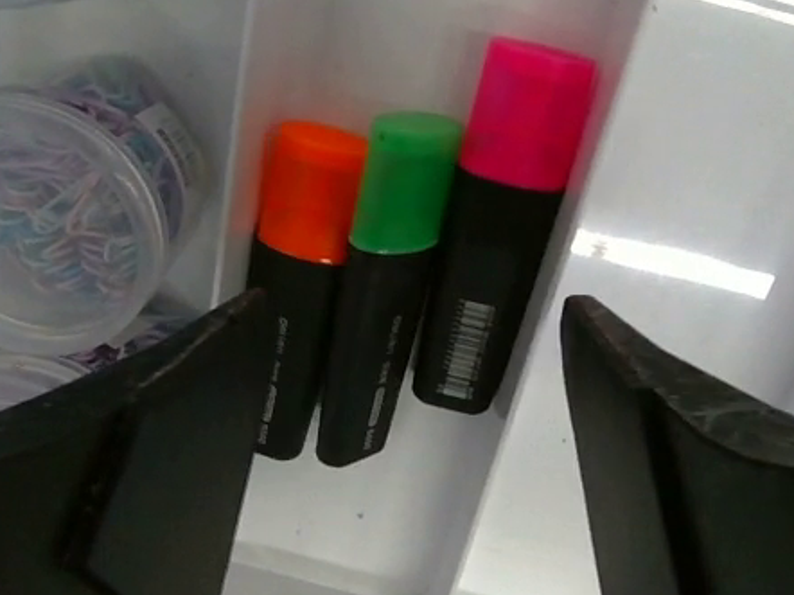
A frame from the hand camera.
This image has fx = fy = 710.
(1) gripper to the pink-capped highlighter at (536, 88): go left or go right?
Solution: That's right.
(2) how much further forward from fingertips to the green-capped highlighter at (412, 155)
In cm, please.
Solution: It's 4.0 cm.
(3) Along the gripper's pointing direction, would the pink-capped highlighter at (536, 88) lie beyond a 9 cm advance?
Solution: No
